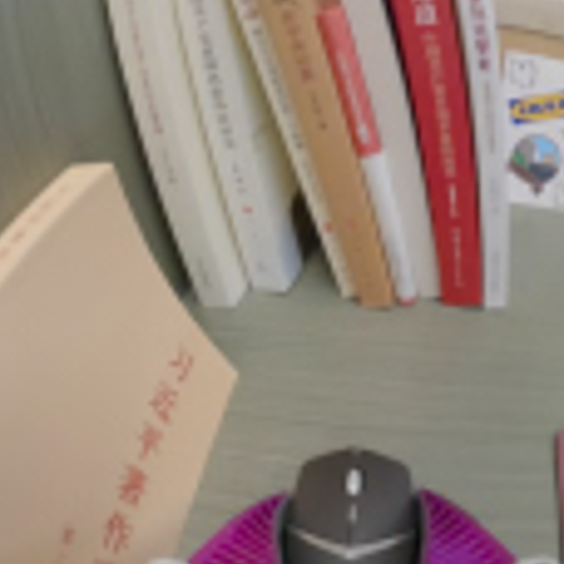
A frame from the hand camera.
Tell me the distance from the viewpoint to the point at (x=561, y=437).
About 19.6 cm from the camera.
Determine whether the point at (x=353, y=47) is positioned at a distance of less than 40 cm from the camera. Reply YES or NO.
YES
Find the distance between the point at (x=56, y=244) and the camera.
15.4 cm or so.
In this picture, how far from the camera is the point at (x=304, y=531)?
Maybe 11.2 cm.
